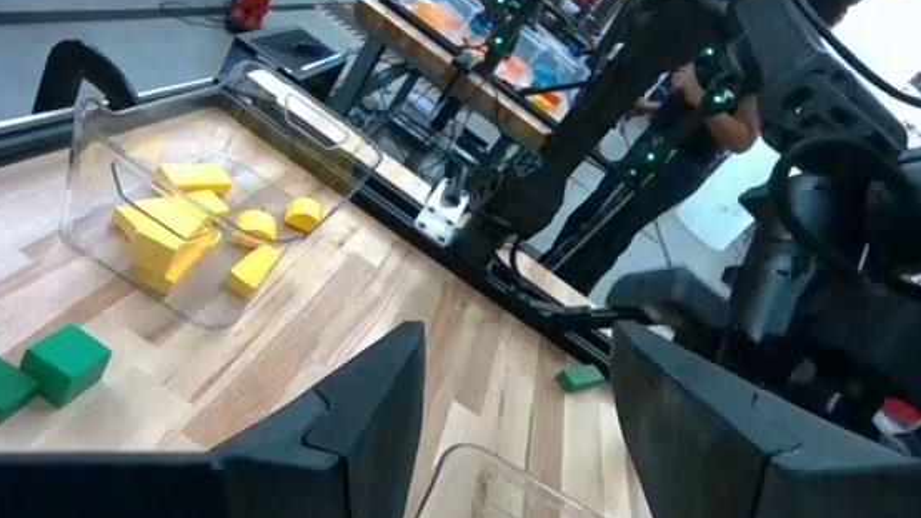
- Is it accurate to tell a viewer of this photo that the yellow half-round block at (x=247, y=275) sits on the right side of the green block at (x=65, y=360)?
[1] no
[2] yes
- 2
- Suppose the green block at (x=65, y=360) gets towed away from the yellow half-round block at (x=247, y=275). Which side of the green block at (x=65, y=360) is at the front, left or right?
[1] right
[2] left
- 2
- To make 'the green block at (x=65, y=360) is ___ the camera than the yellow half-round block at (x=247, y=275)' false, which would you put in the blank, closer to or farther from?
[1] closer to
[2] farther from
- 2
